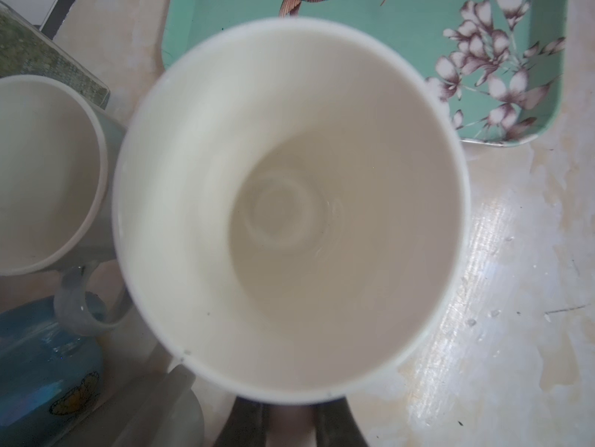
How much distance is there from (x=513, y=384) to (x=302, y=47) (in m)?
0.258

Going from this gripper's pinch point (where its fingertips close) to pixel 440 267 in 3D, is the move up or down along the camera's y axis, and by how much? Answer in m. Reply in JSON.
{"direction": "up", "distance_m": 0.037}

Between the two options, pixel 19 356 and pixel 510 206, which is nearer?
pixel 19 356

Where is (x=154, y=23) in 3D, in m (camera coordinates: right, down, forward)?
(-0.128, -0.167, 0.209)

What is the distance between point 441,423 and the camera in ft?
0.640

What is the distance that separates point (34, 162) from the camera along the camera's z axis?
12.4 centimetres

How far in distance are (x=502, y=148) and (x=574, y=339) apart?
14.3 centimetres

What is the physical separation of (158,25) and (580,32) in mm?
361

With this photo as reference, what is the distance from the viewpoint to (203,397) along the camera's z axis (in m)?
0.193

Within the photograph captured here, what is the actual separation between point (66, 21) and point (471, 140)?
1.191ft

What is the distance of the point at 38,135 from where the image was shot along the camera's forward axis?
0.118 m

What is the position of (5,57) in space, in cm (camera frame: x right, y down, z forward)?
(-16.8, -8.8, 13.0)

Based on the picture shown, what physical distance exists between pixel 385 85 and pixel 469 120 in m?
0.188

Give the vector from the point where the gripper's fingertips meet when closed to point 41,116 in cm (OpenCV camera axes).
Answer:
(-11.8, -9.5, 1.6)

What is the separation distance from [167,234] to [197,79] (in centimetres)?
4.1

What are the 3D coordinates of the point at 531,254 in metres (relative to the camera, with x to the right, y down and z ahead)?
(0.180, 0.022, 0.203)

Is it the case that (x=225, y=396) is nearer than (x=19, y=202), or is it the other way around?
(x=19, y=202)

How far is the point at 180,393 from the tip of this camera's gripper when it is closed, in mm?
74

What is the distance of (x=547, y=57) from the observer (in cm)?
19.7

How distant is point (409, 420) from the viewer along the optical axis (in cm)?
19.5

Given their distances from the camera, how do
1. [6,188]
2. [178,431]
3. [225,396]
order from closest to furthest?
[6,188], [178,431], [225,396]

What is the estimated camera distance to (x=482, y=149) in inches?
8.13

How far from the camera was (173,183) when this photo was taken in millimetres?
73

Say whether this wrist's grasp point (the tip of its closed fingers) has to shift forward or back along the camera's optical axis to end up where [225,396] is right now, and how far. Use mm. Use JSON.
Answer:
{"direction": "forward", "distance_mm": 97}

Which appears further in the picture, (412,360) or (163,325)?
(412,360)

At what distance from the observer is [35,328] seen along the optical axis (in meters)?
0.117

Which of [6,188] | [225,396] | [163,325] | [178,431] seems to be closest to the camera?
[163,325]
